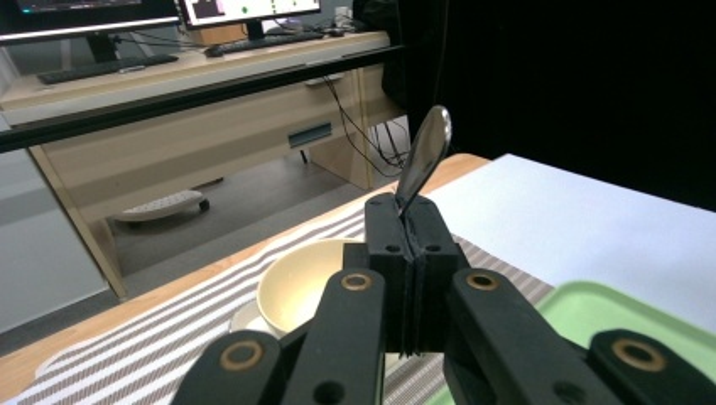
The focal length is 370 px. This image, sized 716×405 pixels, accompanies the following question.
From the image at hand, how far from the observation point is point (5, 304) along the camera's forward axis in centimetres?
112.5

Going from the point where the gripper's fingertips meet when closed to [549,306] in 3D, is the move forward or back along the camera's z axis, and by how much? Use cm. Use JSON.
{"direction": "forward", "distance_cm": 22.5}

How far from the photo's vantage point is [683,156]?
0.964 metres

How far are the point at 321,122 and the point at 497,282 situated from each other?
5.206 ft

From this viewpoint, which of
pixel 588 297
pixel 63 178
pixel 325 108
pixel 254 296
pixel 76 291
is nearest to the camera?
pixel 588 297

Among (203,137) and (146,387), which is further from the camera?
(203,137)

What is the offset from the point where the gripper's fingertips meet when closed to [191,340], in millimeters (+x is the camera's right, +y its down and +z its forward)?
(-172, 126, 240)

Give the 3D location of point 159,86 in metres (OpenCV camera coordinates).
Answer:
(-0.558, -0.324, 1.019)

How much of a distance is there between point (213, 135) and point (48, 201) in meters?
0.534

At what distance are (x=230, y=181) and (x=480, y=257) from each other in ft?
6.267

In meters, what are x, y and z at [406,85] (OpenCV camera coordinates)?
(0.191, -0.476, 1.483)

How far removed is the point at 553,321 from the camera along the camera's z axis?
1.076 ft

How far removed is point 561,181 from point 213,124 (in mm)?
1172

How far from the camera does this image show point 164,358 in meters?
0.337

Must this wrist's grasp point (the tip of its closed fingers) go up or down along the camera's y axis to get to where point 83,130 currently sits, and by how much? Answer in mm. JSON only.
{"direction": "up", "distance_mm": 182}

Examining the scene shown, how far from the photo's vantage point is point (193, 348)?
34.4cm

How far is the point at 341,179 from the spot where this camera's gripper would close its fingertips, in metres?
1.891

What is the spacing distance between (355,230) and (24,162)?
1.097 m

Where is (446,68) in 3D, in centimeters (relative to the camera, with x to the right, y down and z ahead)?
(33.9, -51.9, 141.1)

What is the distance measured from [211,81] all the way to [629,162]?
49.68 inches

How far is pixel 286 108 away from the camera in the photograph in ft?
4.849

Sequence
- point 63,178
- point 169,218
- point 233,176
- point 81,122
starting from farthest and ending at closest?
point 233,176 > point 169,218 > point 63,178 > point 81,122

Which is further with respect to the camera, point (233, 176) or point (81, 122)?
point (233, 176)

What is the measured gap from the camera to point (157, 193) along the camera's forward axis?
1.311m

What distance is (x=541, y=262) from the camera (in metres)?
0.403

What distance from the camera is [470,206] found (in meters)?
0.514

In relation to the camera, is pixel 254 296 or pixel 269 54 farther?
pixel 269 54
